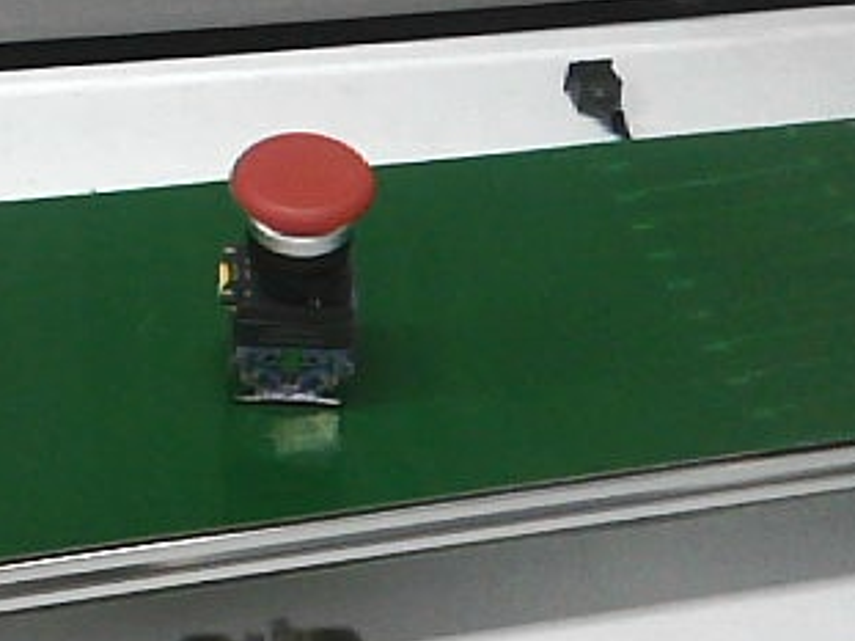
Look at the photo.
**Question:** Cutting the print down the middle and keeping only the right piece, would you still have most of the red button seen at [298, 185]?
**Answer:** No

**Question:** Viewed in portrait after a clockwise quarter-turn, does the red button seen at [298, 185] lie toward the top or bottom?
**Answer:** Top

